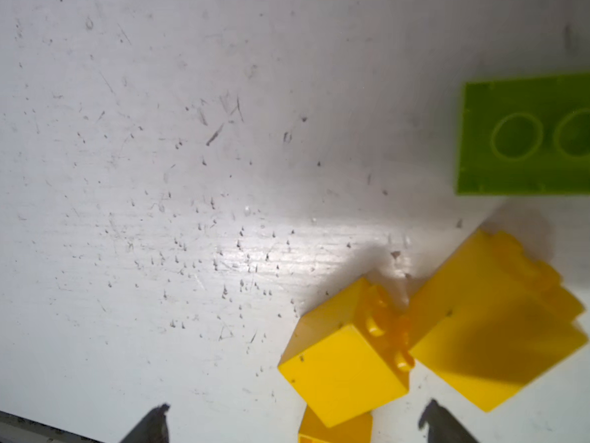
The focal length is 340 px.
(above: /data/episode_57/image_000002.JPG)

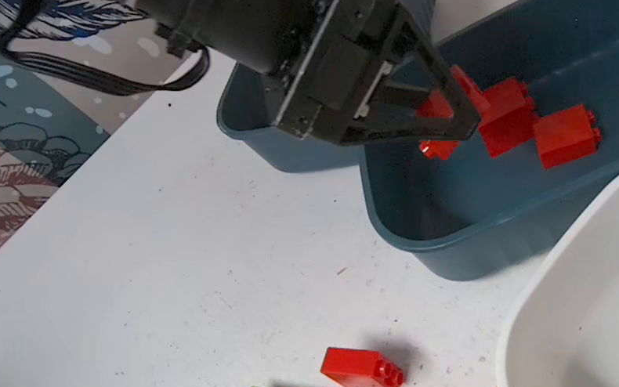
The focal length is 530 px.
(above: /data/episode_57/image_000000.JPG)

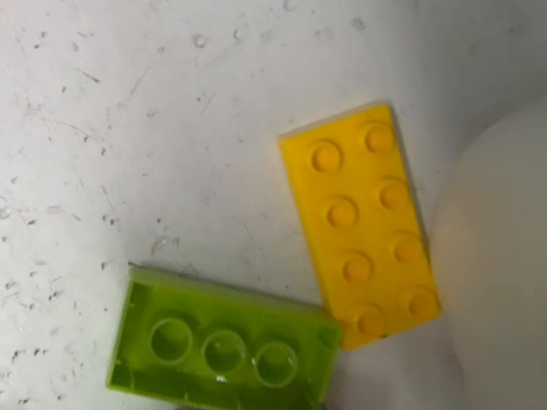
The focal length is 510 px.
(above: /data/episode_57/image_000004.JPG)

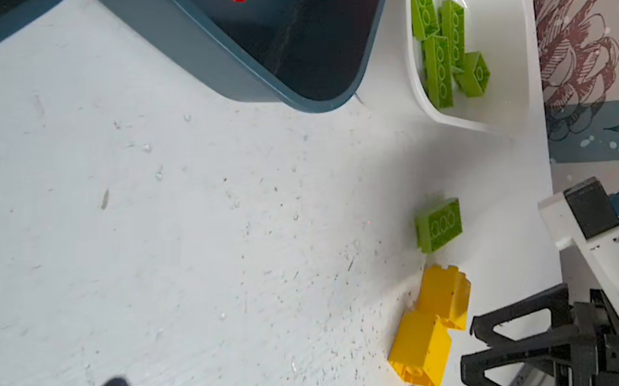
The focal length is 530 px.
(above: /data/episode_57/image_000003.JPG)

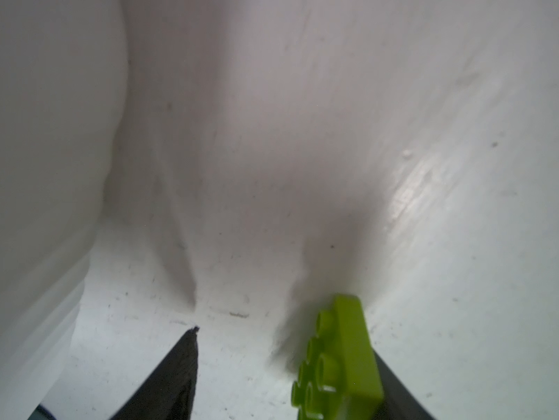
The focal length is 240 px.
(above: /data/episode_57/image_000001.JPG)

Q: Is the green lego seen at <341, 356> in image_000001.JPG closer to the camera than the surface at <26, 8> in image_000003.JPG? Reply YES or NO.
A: YES
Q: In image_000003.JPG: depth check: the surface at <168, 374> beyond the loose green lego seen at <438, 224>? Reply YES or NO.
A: NO
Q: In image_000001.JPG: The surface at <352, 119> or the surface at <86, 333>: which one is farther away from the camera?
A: the surface at <86, 333>
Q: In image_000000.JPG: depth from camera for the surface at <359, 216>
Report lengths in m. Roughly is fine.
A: about 0.43 metres
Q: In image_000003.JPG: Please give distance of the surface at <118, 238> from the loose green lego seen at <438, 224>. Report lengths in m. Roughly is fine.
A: about 0.29 metres
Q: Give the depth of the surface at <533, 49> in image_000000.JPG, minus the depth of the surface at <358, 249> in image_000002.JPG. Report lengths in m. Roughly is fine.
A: 0.24 metres
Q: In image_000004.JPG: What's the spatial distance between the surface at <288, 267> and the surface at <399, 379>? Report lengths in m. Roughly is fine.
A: about 0.05 metres
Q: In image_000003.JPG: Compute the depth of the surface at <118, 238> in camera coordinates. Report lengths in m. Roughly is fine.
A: about 0.26 metres
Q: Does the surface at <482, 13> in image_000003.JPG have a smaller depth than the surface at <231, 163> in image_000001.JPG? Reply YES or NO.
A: NO
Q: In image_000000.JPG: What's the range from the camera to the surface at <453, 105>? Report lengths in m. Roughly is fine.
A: about 0.26 metres
